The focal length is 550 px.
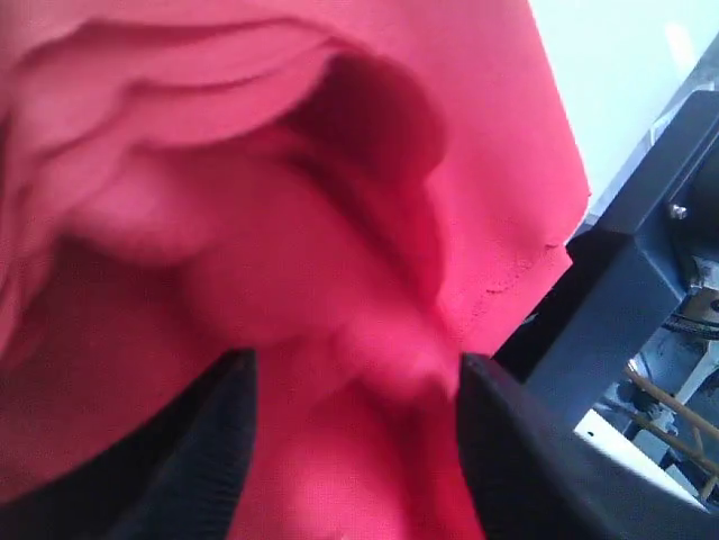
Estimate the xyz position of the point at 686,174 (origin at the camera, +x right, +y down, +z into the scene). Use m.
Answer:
(0.185, -0.039, 0.313)

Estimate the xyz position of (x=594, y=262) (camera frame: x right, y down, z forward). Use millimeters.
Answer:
(142, 11, 333)

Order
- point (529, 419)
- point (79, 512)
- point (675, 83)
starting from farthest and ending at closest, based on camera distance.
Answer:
point (675, 83)
point (529, 419)
point (79, 512)

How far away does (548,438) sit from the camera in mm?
83

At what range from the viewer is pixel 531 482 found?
78 mm

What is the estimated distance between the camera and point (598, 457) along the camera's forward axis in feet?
0.26

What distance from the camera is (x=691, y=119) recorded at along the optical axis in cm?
33.0

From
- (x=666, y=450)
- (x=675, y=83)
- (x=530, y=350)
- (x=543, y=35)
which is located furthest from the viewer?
(x=666, y=450)

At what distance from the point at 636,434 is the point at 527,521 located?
2286 millimetres

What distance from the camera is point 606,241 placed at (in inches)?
12.79

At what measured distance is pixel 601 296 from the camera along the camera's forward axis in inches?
13.65

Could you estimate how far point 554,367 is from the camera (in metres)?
0.39

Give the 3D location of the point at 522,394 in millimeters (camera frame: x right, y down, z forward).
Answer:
(29, 26, 96)

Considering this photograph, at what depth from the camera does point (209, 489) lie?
0.09 m

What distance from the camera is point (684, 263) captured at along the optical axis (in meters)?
0.34

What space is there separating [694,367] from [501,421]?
2335mm

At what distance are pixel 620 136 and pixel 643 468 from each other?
38.1 cm

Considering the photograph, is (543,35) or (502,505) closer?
(502,505)

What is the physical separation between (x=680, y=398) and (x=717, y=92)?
77.51 inches

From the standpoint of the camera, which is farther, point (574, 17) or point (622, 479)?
point (574, 17)

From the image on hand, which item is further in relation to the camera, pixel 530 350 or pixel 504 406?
pixel 530 350

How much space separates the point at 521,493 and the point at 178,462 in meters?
0.05

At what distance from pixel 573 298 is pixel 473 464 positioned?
0.27 metres
